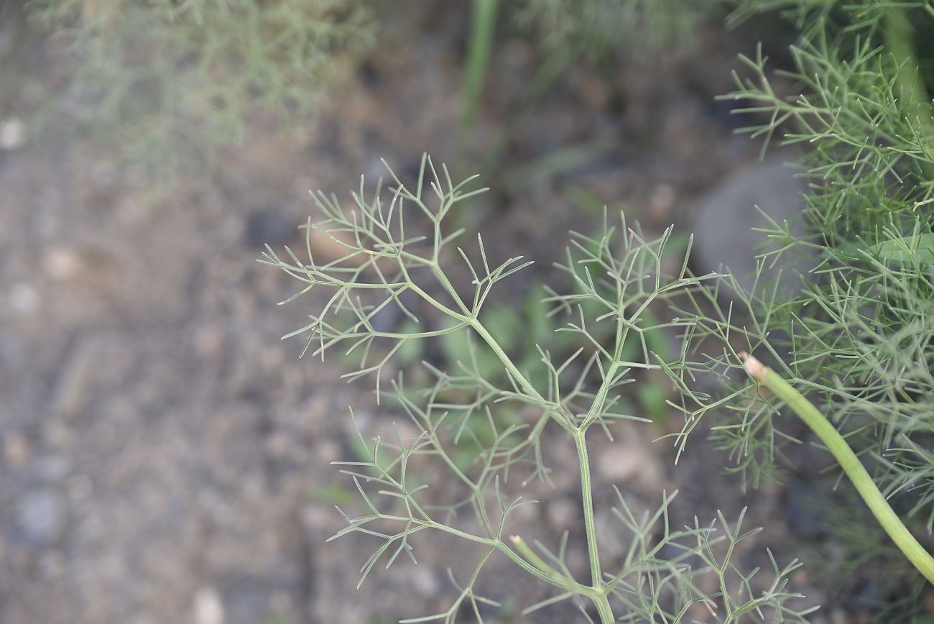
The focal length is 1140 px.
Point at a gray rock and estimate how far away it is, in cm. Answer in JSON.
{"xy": [741, 218], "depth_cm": 39.6}
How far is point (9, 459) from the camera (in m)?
0.39
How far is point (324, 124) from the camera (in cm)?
43.7
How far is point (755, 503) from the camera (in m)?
0.33
